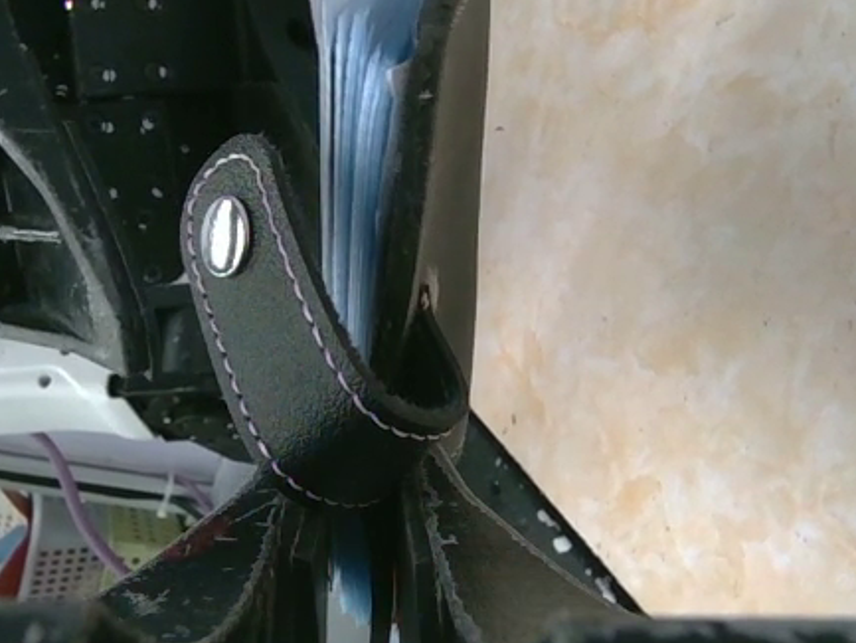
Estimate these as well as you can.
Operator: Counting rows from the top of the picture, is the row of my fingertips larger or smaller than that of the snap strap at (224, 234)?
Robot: Larger.
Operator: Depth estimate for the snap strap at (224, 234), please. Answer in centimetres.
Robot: 11.4 cm.
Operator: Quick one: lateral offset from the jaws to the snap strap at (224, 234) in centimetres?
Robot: Left: 1.7 cm.
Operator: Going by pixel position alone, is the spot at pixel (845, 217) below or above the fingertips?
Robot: Above.
